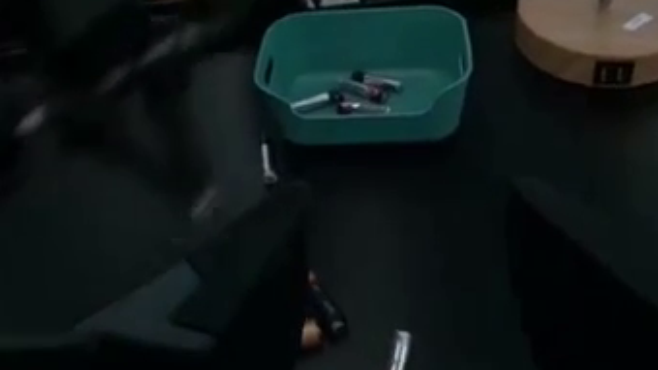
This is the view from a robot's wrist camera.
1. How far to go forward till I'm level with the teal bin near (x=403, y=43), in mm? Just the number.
399
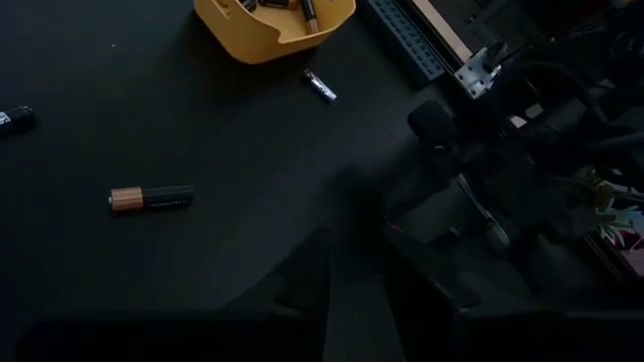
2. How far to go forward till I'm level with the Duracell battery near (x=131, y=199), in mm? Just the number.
88
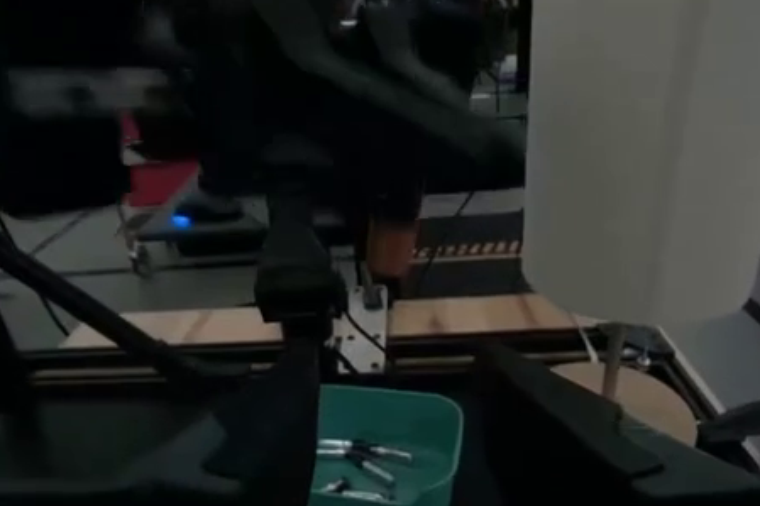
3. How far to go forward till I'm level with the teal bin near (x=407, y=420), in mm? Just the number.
317
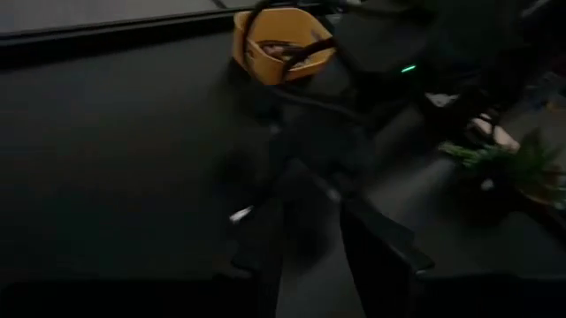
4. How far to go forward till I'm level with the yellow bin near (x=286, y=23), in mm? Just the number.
421
